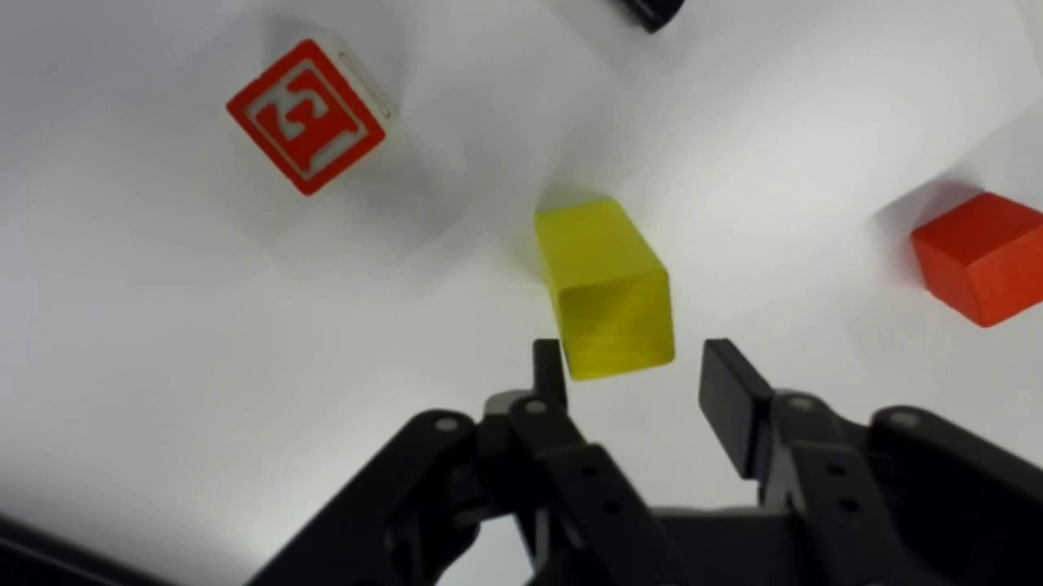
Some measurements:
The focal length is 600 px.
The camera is eighteen centimetres above the table.
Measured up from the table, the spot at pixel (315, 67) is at three centimetres.
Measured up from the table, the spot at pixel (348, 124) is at three centimetres.
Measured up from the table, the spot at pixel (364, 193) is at zero centimetres.
